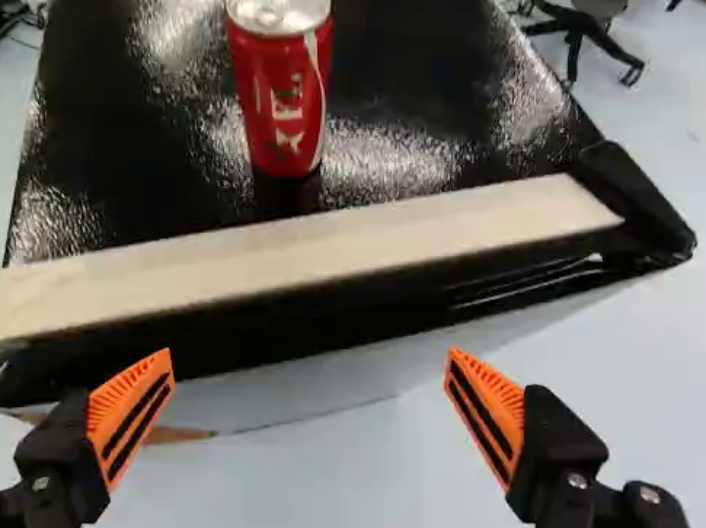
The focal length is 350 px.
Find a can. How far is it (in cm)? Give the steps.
Pixel: (280, 93)
Edge pixels: (233, 76), (328, 76)
Span in pixels = 328 − 233 = 95 px
Real span ≈ 5.6 cm
Depth = focal length × real span / span in pixels = 350 × 5.6 / 95 = 20.6 cm
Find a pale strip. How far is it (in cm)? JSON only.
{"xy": [304, 255], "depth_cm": 23.4}
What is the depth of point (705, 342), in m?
1.06
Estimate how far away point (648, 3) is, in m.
1.84
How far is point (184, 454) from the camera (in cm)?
89.4
